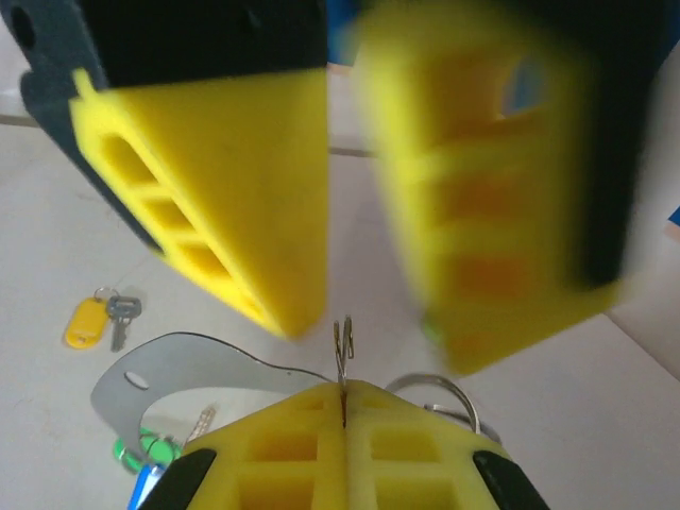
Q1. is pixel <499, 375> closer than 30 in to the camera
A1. Yes.

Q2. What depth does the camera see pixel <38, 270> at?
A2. 13.1 in.

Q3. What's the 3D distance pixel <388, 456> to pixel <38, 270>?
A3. 14.2 in.

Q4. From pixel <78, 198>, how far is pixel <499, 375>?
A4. 17.6 in.

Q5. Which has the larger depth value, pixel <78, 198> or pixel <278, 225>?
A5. Pixel <78, 198>.

